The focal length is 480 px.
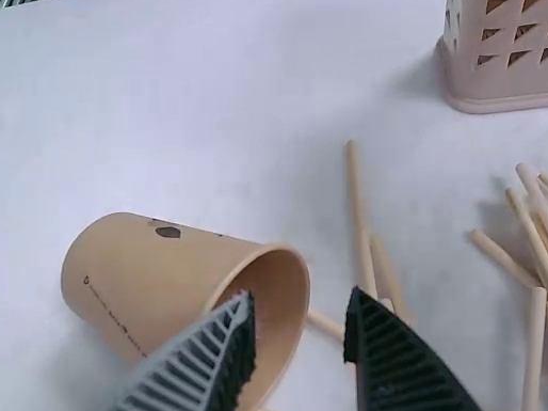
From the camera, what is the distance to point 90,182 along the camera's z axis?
0.886 feet

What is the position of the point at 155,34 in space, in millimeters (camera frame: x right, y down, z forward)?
(-83, -119, 341)

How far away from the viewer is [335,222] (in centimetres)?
22.9

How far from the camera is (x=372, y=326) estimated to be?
0.117 m

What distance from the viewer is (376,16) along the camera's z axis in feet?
0.999

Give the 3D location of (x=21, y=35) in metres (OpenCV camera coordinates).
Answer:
(-0.194, -0.130, 0.375)

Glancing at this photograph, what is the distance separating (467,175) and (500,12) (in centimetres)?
7.1

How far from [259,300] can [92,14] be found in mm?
287

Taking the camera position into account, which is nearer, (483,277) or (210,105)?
(483,277)

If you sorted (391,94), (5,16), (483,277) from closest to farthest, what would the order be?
1. (483,277)
2. (391,94)
3. (5,16)

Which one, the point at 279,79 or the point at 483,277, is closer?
the point at 483,277

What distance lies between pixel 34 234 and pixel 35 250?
1.0 centimetres

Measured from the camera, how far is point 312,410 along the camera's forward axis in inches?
7.35

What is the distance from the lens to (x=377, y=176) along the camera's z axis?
236 mm

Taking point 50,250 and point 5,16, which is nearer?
point 50,250

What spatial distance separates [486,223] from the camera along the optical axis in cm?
21.1

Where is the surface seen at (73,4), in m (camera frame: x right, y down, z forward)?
(-0.159, -0.159, 0.386)

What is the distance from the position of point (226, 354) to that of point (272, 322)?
0.090m

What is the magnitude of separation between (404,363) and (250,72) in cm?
23.0

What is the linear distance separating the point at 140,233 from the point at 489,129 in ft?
0.549

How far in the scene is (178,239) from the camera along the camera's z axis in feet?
0.574

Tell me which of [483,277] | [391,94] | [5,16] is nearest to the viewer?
[483,277]

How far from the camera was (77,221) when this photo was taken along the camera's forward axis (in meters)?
0.256
